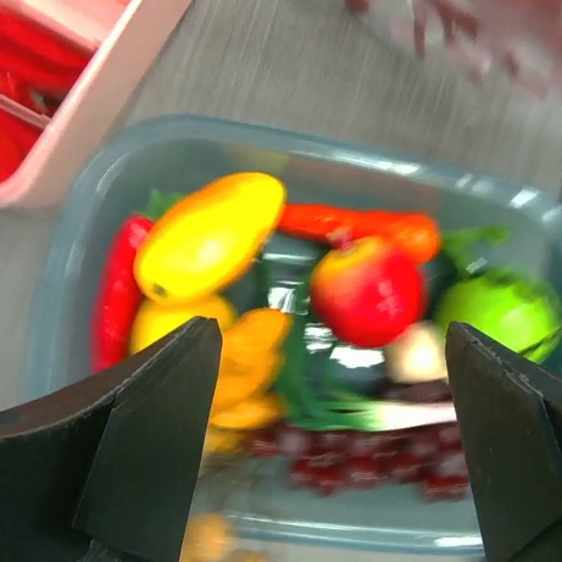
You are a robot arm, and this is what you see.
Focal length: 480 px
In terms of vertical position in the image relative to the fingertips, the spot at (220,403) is further down.
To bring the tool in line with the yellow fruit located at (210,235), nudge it left.
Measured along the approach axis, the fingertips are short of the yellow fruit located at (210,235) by 0.114 meters.
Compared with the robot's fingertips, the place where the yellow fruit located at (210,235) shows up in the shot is higher.
